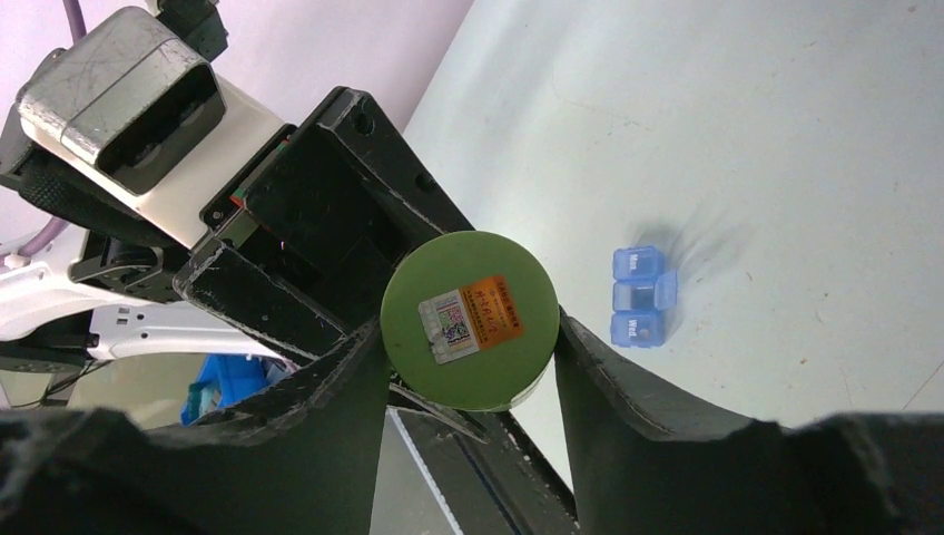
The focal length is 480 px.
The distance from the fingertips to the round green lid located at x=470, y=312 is 0.8 in.
